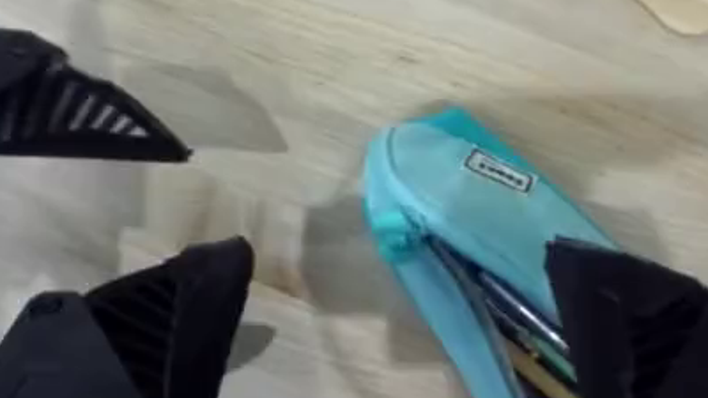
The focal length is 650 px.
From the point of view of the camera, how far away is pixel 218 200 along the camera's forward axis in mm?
374

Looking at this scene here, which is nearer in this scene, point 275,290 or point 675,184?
point 675,184

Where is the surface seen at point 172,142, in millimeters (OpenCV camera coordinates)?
(-68, -21, 249)

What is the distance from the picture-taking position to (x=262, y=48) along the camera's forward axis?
367mm

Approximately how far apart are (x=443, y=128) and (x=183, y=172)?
153mm

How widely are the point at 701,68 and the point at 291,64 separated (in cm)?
21.8

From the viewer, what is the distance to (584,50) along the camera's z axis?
0.336 metres

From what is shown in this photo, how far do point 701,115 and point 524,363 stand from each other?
158 millimetres

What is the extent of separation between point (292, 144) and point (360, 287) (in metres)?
0.089

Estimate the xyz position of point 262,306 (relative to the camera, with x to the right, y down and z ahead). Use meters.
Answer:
(-0.051, 0.061, 0.370)

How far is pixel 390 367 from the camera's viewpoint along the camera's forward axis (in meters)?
0.359

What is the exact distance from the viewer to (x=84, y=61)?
0.386 m

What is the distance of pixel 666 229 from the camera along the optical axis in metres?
0.331

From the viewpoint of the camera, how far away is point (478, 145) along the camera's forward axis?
1.049 ft

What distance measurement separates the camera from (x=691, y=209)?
0.329 meters

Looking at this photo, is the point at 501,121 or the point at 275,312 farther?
the point at 275,312

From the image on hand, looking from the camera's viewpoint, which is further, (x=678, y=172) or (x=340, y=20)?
(x=340, y=20)

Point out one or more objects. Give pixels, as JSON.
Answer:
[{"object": "pens", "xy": [523, 359]}]
